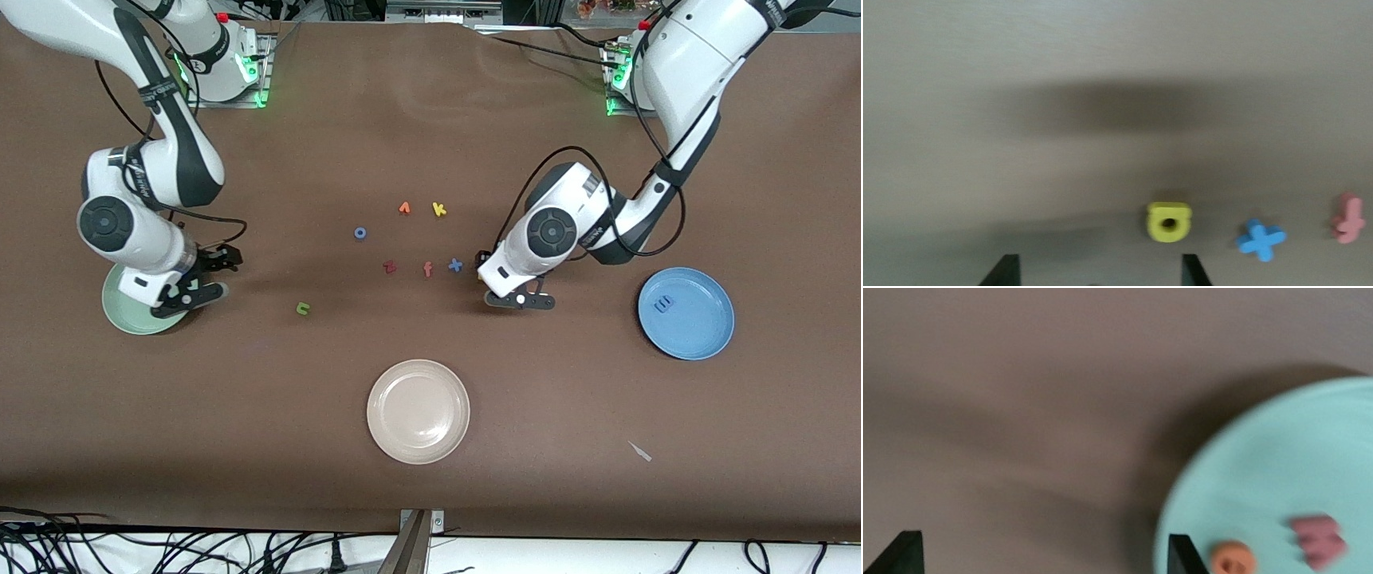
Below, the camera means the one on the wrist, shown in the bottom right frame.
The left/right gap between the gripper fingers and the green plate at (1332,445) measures 6.0 in right.
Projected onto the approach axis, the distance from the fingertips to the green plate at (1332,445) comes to 2.6 in.
